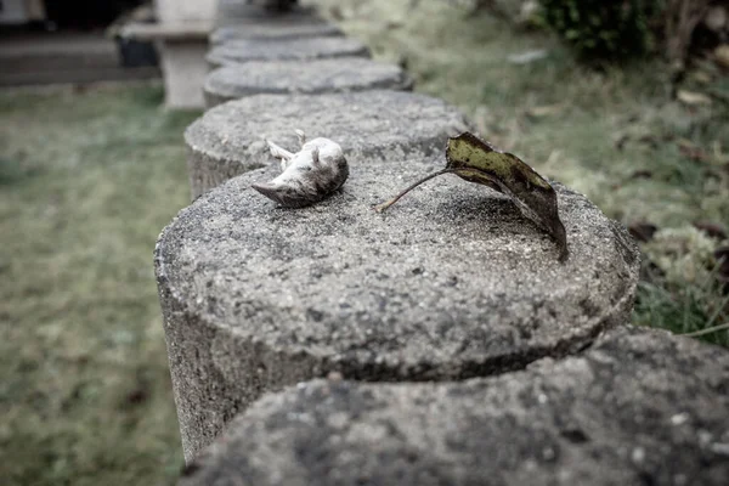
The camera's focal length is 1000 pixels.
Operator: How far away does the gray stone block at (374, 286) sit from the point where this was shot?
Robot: 14.9 inches
